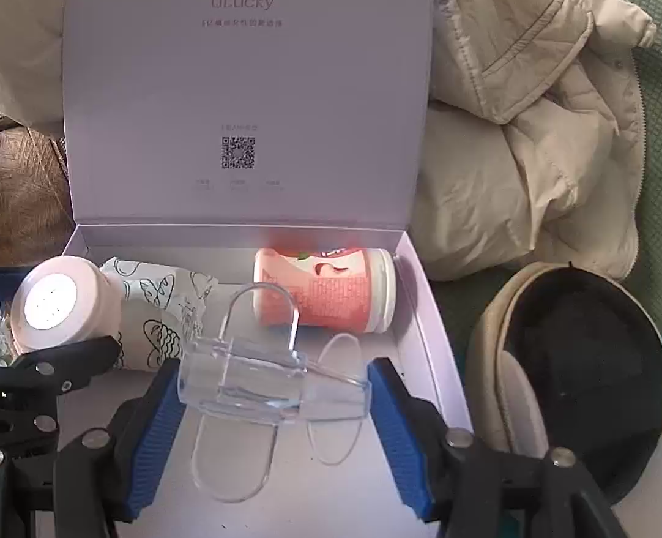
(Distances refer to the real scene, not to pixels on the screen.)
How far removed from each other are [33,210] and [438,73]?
0.307 metres

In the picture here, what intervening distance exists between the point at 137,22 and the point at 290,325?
21.0cm

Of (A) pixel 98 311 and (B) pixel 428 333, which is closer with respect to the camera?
(A) pixel 98 311

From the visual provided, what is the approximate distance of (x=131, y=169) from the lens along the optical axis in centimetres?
19.7

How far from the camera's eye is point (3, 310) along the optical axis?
149mm

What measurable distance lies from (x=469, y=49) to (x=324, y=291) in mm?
178

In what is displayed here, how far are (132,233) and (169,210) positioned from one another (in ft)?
0.103

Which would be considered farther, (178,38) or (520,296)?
(520,296)

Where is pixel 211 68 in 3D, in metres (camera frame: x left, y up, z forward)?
(0.063, 0.111, 0.180)

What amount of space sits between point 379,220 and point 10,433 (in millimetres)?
221

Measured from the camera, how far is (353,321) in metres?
0.219

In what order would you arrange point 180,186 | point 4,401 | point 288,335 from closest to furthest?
point 4,401 < point 180,186 < point 288,335

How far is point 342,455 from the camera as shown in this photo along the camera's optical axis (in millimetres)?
191

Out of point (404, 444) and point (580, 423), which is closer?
point (404, 444)

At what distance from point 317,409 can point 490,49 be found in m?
0.290

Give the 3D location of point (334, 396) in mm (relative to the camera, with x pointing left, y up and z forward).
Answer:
(-2, -38, 107)

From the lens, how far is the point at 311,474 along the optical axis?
18.2cm

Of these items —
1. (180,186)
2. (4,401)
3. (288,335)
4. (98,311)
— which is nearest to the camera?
(4,401)

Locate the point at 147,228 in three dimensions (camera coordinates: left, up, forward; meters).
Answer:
(0.115, 0.026, 0.216)

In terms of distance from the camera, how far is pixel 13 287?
13.8cm

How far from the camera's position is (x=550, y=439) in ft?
0.530

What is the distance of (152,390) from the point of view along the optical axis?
3.43 inches

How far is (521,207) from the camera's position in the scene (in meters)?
0.249
